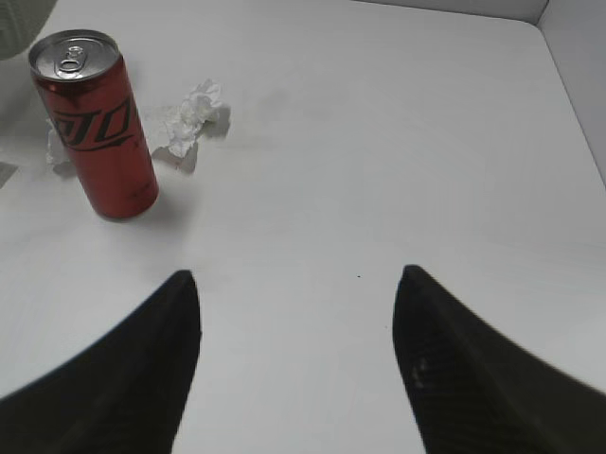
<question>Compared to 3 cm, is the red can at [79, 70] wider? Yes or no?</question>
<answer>yes</answer>
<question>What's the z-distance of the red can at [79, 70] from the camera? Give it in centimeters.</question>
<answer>The depth is 27.7 cm.</answer>
